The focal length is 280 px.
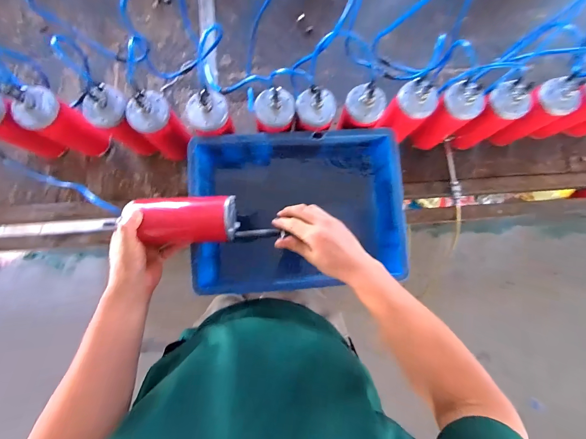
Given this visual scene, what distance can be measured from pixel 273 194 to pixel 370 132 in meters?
0.239

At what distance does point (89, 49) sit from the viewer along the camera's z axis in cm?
62.3

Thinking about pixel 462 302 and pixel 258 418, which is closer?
pixel 258 418

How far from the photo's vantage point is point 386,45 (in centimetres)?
72.3

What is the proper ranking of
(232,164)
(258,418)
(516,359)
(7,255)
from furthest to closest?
(516,359) → (7,255) → (232,164) → (258,418)

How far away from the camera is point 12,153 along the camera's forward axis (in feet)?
2.056

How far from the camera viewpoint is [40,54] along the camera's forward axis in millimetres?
621

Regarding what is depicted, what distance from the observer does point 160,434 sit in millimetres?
245

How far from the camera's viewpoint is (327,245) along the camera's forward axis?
42.1 centimetres

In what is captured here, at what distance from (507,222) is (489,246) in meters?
0.176

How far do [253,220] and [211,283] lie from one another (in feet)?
0.534

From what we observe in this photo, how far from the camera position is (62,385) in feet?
1.180

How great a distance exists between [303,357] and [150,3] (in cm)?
89.9

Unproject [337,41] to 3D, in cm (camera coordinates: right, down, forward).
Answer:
(9.9, -39.3, 61.0)

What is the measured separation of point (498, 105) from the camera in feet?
1.799

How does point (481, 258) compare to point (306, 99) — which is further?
point (481, 258)

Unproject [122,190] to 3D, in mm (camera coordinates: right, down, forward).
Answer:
(-399, -69, 649)

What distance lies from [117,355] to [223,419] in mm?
235

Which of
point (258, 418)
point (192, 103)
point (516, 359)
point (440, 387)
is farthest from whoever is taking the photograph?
point (516, 359)

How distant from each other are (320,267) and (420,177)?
439mm

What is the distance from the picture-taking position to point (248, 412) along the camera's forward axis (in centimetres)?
25.2

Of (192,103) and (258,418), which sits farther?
(192,103)

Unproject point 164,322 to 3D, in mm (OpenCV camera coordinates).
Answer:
(-488, 390, 1048)
